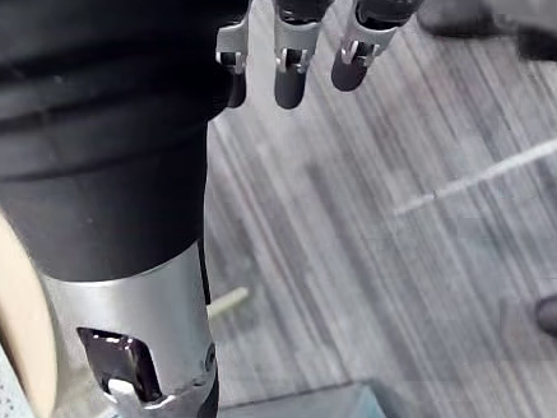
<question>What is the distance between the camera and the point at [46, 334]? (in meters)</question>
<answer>0.444 m</answer>
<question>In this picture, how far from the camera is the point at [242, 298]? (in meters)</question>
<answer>0.805 m</answer>
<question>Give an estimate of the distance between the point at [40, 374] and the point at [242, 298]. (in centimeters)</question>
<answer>40.8 cm</answer>
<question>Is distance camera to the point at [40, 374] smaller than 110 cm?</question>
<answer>Yes</answer>
